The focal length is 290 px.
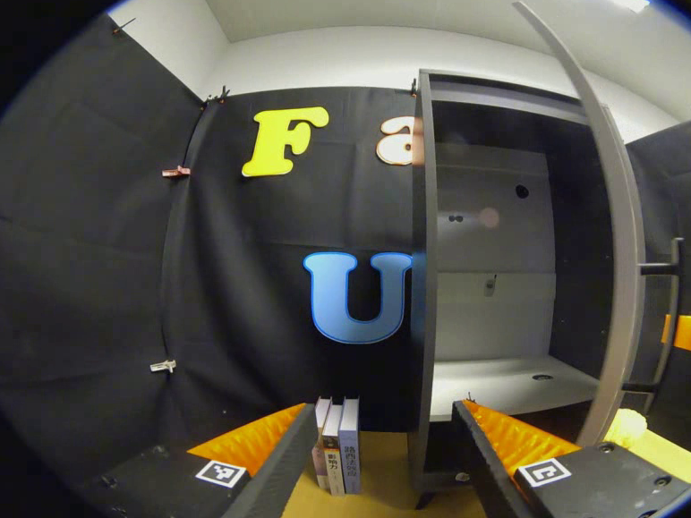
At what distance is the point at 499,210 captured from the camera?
0.616 meters

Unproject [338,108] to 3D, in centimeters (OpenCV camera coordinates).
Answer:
(-4.2, -61.8, 90.8)

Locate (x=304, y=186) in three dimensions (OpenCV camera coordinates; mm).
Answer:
(-134, -261, 881)

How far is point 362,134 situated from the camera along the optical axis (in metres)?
0.893

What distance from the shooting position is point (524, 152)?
608 millimetres

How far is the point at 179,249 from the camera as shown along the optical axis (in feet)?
2.813

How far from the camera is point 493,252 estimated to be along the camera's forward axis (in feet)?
2.010

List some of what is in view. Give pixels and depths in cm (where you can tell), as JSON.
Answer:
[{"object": "light shelf", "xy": [502, 383], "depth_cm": 44.1}, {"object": "dark cabinet", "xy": [424, 303], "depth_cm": 36.6}, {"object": "black handle", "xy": [675, 296]}]

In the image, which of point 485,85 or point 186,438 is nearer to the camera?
point 485,85

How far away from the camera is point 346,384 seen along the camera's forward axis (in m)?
0.807

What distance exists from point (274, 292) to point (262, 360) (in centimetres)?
25.5

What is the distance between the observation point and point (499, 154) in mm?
622

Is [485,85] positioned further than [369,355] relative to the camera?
No

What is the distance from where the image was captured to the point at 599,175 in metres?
0.372

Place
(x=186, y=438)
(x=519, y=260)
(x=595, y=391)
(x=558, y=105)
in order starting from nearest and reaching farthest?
(x=595, y=391)
(x=558, y=105)
(x=519, y=260)
(x=186, y=438)

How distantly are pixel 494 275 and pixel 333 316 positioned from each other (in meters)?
0.467

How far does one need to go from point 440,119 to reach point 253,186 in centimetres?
64.0

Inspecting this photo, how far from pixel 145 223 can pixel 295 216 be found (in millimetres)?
503
